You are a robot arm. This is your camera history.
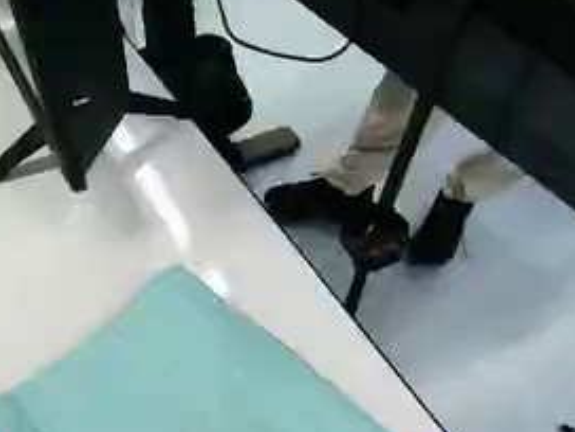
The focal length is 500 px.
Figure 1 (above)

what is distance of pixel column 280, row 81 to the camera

~1.834 meters

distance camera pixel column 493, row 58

~0.350 meters

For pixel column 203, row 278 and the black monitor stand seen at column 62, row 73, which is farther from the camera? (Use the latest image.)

pixel column 203, row 278

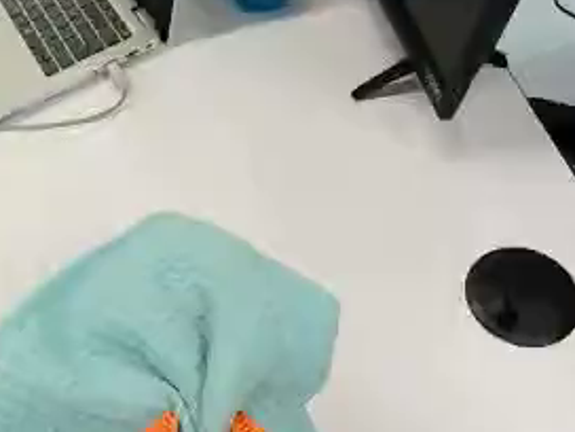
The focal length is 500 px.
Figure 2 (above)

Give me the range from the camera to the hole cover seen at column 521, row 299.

~0.442 meters

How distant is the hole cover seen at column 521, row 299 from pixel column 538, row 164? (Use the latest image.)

~0.143 meters

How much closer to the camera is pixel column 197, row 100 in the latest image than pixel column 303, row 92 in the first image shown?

1.259 meters

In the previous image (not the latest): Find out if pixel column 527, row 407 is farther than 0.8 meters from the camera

yes

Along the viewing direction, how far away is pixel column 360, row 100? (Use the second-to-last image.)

~1.803 meters

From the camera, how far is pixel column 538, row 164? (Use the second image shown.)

~0.526 meters

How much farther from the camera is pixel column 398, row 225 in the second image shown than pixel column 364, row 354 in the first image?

0.188 meters

